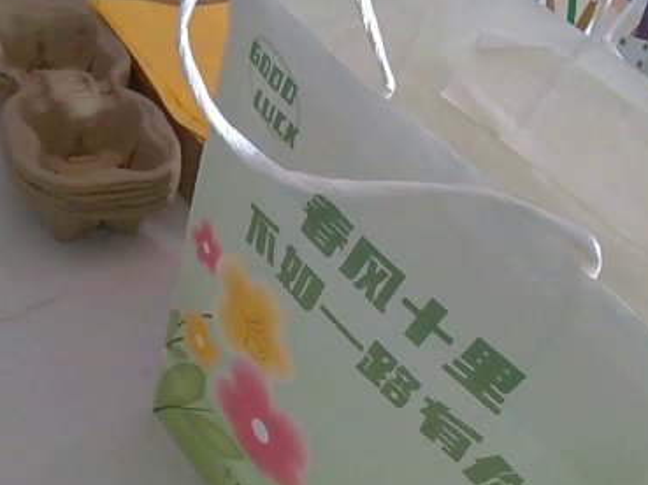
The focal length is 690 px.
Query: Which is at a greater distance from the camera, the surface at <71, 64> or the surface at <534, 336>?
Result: the surface at <71, 64>
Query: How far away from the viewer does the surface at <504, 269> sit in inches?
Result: 6.8 inches
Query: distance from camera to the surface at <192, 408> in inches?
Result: 13.7 inches
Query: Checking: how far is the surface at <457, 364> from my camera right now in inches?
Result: 7.8 inches
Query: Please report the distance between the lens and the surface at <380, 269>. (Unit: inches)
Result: 8.2 inches
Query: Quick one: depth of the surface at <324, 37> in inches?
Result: 9.4 inches
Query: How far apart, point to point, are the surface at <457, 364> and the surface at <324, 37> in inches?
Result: 4.7 inches
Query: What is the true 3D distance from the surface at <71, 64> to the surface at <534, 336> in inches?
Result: 18.9 inches
